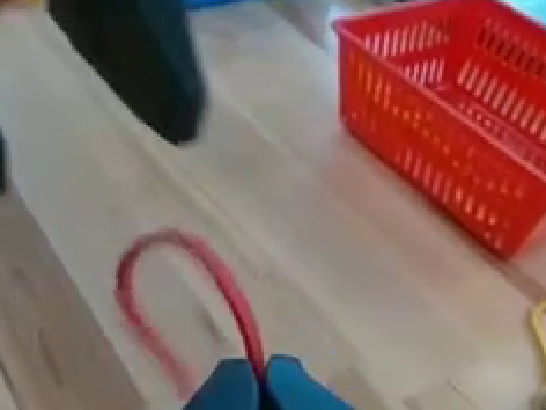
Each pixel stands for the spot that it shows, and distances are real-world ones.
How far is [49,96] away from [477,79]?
0.816 ft

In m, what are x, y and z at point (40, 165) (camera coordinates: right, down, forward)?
(-0.116, -0.019, 0.365)

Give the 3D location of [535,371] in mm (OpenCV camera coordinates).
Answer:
(107, 69, 316)

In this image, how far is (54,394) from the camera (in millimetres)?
266

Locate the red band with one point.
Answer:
(239, 299)

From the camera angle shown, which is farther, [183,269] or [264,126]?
[264,126]

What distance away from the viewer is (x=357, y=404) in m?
0.288

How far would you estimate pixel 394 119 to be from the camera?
1.274 ft

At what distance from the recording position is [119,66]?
0.137 metres

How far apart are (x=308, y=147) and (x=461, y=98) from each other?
0.378 ft

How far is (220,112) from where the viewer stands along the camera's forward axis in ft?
1.395

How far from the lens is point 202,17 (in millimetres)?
506

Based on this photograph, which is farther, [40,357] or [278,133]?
[278,133]

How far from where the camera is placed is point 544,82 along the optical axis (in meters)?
0.430

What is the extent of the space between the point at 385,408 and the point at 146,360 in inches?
3.67

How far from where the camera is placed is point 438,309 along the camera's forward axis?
1.096 feet

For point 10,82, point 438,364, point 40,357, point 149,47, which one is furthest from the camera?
point 10,82

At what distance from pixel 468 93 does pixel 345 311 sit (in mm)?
202
